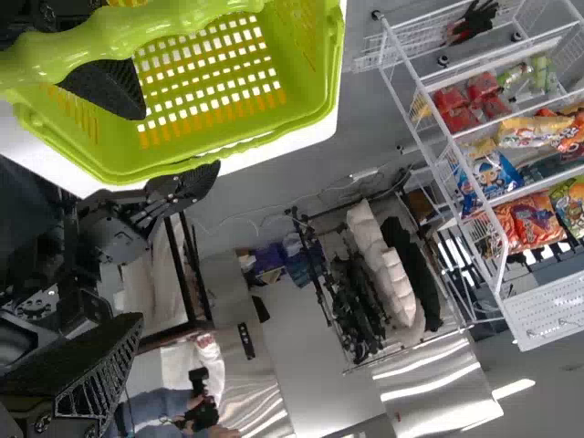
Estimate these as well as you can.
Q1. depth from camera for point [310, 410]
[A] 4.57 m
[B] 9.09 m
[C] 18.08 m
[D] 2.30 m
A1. [A]

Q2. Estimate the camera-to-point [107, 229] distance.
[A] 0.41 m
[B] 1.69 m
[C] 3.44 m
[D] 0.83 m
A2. [A]

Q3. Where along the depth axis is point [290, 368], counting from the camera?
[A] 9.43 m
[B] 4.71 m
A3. [B]

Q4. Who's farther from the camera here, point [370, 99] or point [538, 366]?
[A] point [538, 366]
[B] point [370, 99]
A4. [A]

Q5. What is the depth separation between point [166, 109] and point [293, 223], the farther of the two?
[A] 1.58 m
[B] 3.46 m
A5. [B]

